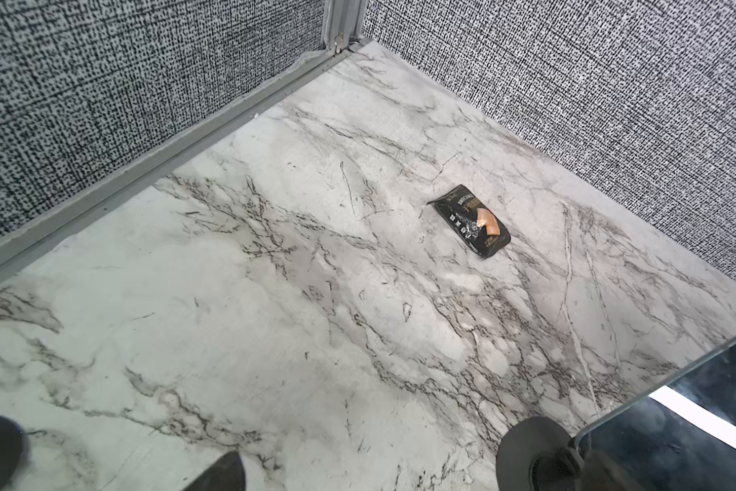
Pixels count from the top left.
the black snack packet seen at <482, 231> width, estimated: 1.5 inches
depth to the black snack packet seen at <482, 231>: 12.6 inches
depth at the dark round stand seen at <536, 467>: 9.4 inches
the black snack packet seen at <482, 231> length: 2.8 inches
